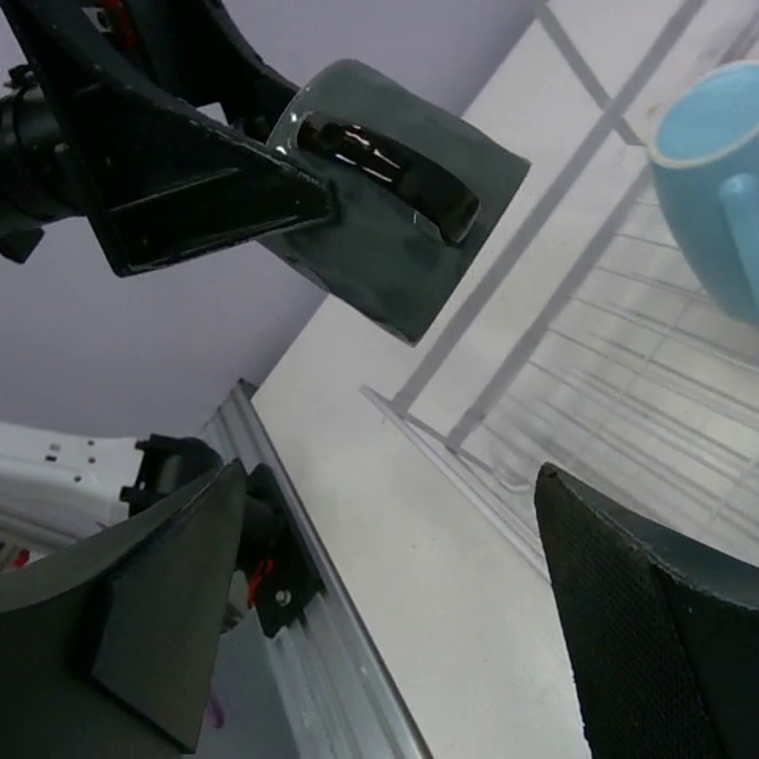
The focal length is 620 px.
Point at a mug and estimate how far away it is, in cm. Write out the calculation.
Location: (422, 185)
Opposite edges: (273, 127), (474, 256)
Apparent size = sqrt((474 - 273)^2 + (256 - 127)^2) = 239 px
Physical size: about 8.3 cm
Depth = focal length * physical size / apparent size = 620 * 8.3 / 239 = 21.5 cm
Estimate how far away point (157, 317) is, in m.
0.760
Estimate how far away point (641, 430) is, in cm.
38.2
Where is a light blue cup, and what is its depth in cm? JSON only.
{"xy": [753, 157], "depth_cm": 23.7}
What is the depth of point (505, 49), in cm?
79.1
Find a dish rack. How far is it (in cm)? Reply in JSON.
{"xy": [666, 402], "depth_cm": 37.9}
